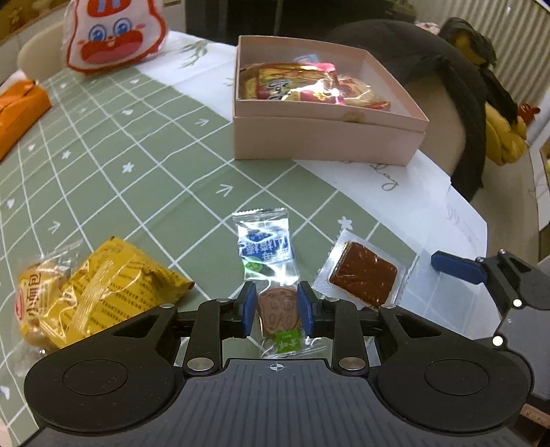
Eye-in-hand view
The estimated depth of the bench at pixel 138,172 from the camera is 223 mm.
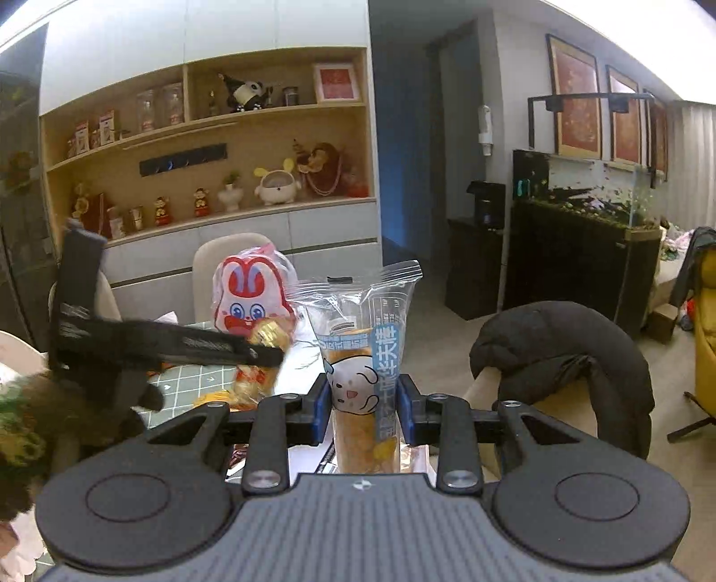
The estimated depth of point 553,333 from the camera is 556 mm.
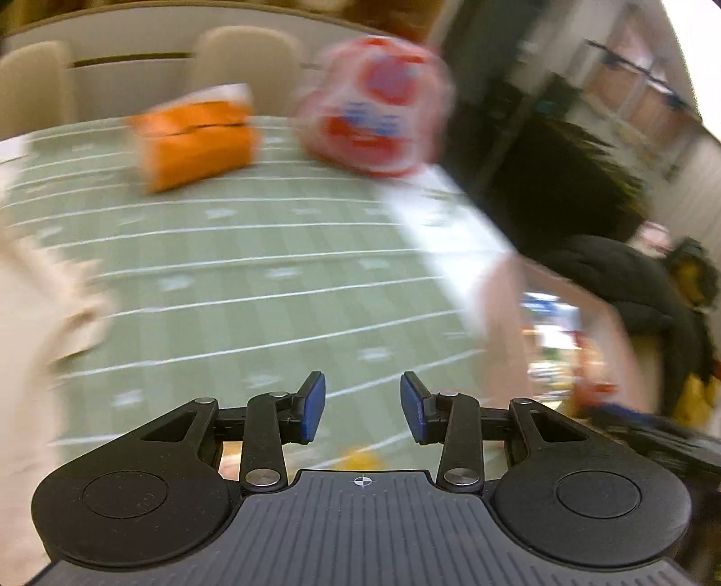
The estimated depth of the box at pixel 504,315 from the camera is 320 mm.
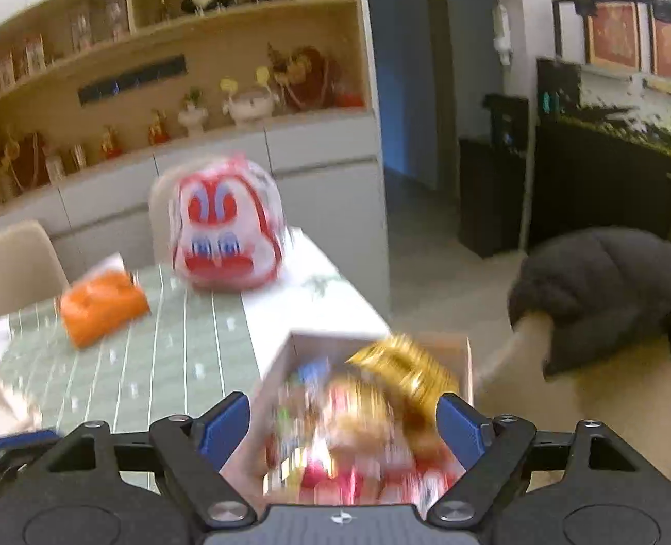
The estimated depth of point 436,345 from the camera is 388 mm.
